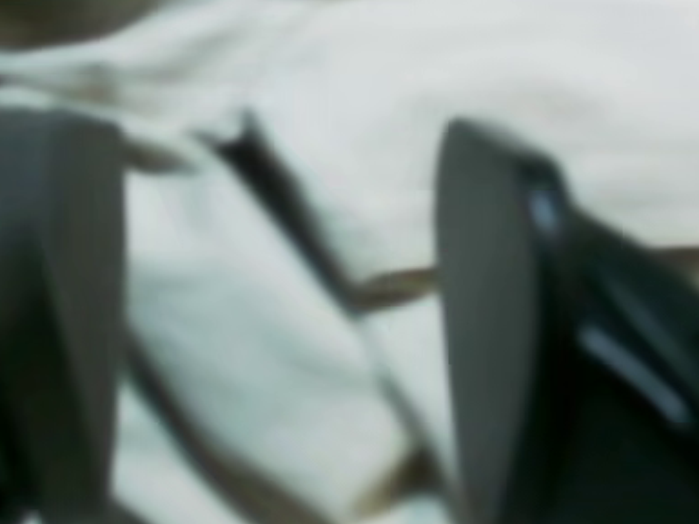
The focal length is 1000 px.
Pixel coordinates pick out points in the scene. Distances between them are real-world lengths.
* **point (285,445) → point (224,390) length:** 0.017 m
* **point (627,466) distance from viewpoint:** 0.083 m
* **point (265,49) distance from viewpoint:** 0.221 m
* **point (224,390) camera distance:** 0.203 m
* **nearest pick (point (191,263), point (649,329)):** point (649,329)
